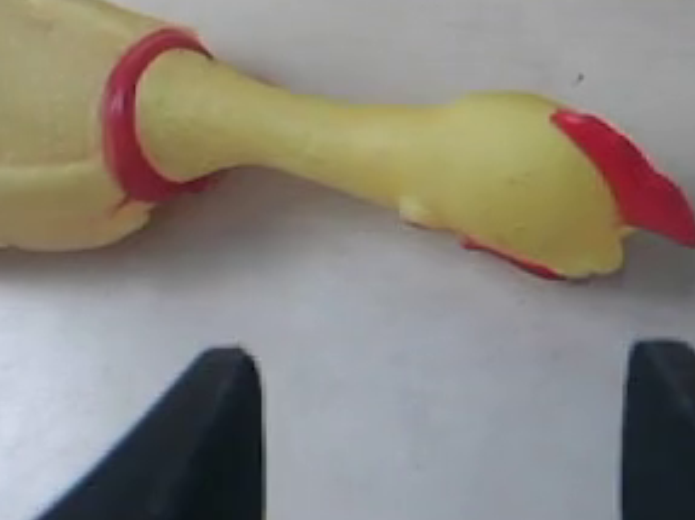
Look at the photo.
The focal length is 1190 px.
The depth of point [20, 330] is 39.9 cm.
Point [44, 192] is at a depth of 35.2 cm.
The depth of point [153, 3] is 42.7 cm.
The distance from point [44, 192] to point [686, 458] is 28.3 cm.
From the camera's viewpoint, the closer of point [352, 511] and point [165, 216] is point [352, 511].
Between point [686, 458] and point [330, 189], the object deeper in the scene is point [330, 189].
